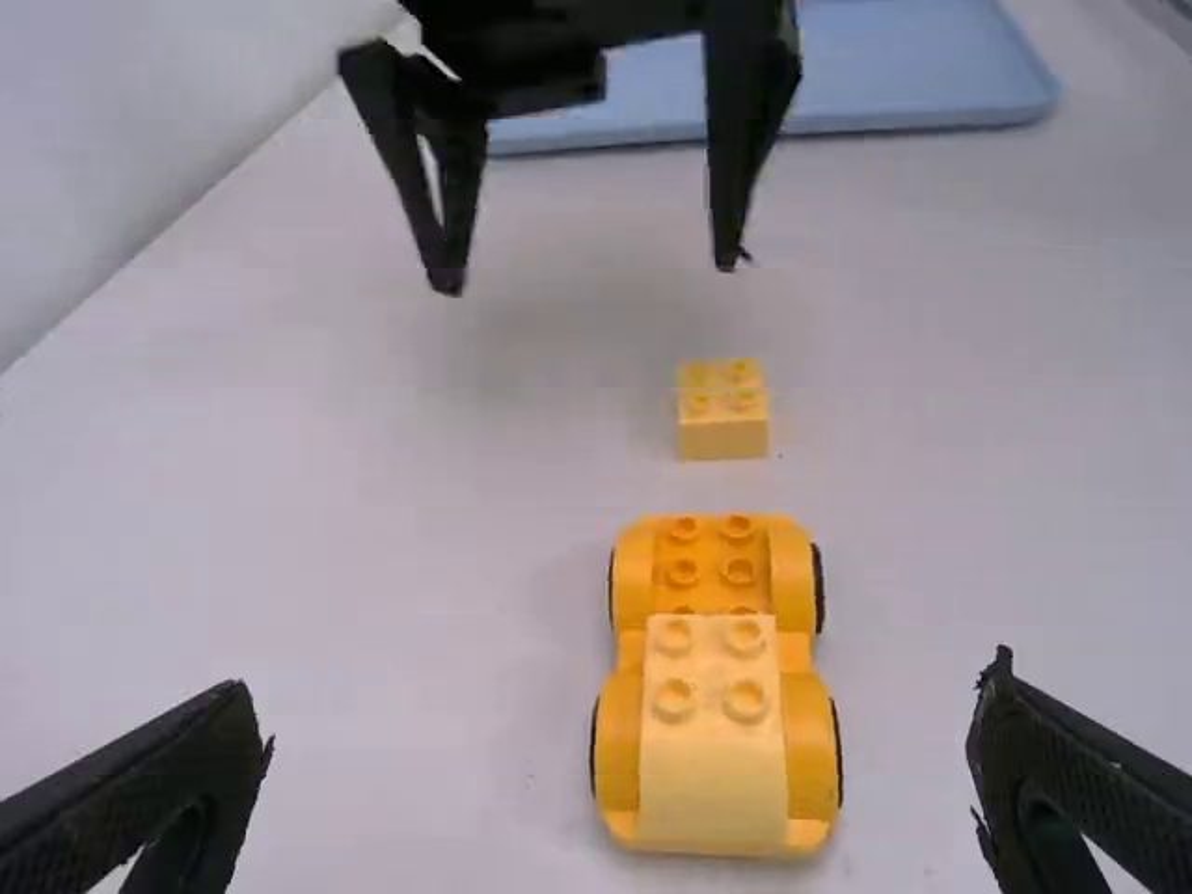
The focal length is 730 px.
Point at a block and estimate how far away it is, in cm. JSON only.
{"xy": [723, 431], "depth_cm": 26.5}
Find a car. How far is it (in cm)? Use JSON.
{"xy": [716, 757], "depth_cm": 16.0}
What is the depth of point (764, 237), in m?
0.38
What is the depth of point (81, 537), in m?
0.29
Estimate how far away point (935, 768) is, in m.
0.19
